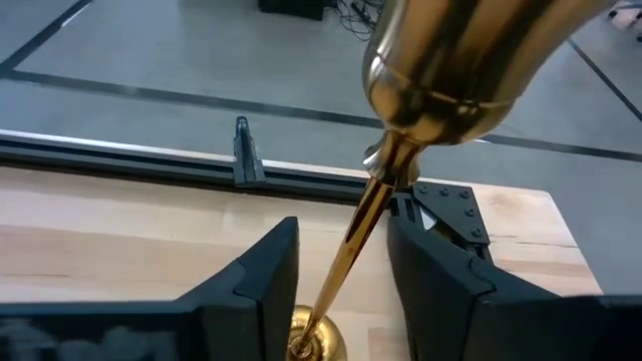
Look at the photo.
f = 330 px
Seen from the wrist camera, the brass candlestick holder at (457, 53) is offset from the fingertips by 0.011 meters to the right.
